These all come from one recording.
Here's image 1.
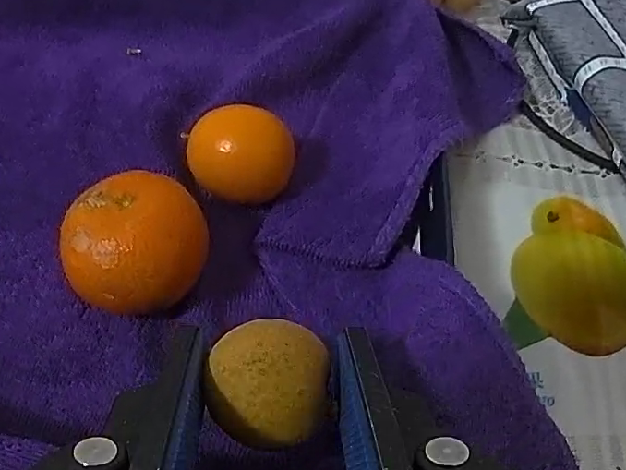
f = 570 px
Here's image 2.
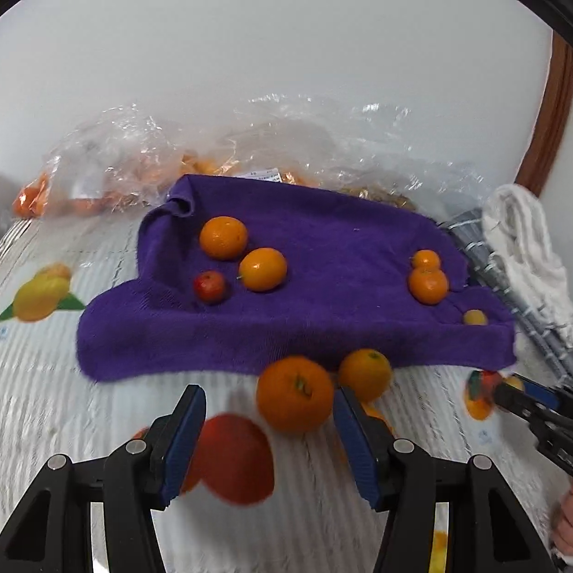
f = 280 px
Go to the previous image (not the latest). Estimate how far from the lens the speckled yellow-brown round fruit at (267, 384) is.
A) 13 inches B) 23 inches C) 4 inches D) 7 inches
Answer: C
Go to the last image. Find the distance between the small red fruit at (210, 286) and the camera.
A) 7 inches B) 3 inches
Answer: A
